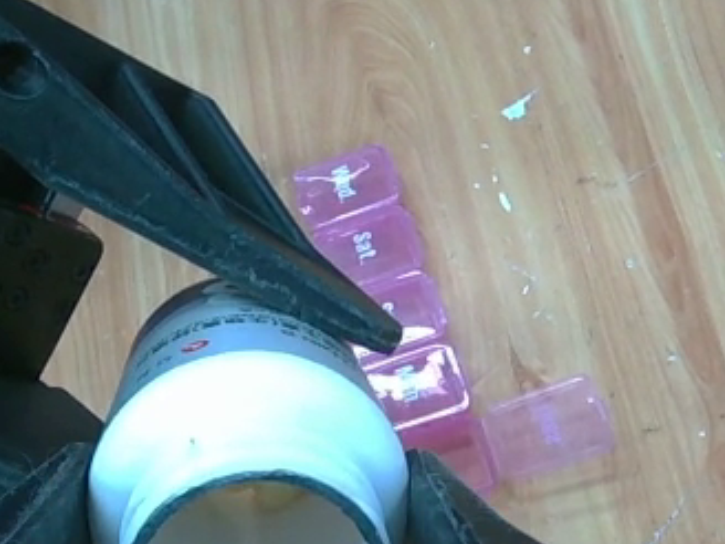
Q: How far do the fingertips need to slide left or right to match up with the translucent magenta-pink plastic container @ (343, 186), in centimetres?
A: 2.7 centimetres right
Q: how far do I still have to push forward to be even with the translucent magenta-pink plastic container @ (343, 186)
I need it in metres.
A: 0.188 metres
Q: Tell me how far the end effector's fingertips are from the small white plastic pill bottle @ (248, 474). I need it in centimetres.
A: 3.9 centimetres
